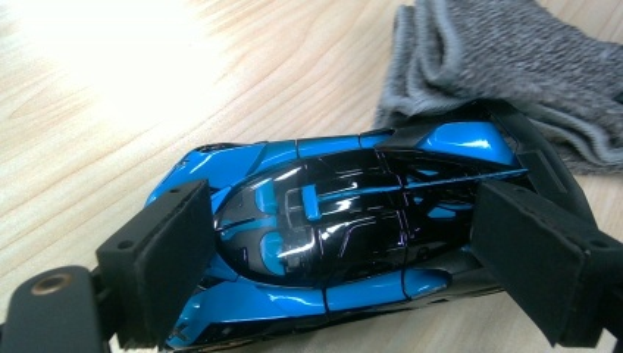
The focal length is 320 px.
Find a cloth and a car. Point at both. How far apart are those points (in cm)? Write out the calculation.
Cloth: at (481, 47), depth ~ 12.2 cm
Car: at (343, 209), depth ~ 9.4 cm
Gap across the image ~ 8.2 cm
Depth gap = 12.2 - 9.4 = 2.8 cm
Total distance = sqrt(gap across the image**2 + depth gap**2) = sqrt(8.2**2 + 2.8**2) = 8.7 cm
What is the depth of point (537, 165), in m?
0.110
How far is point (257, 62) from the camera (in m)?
0.175
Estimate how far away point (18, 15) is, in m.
0.186
